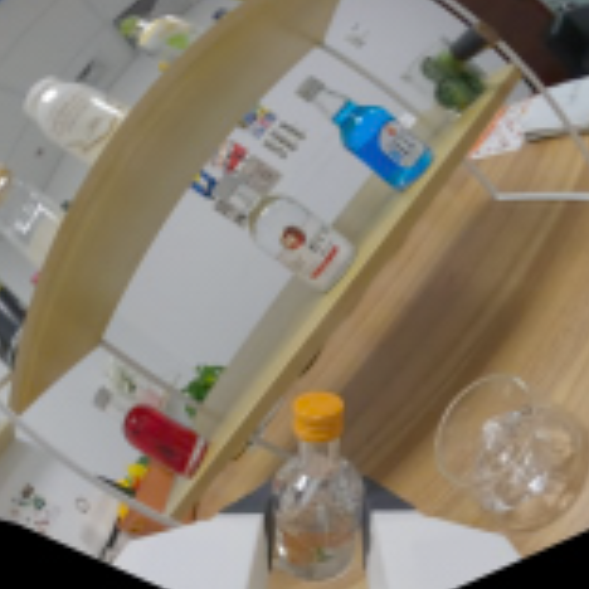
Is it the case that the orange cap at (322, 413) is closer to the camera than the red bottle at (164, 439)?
yes
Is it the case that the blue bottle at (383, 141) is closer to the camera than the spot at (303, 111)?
yes
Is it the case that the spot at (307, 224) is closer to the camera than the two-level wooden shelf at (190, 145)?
yes
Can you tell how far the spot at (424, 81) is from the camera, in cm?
Roughly 20.0 cm.
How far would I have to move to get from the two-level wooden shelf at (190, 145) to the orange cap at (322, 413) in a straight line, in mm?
Around 264 mm, point to point.
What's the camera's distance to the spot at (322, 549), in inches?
It's roughly 3.6 in from the lens.
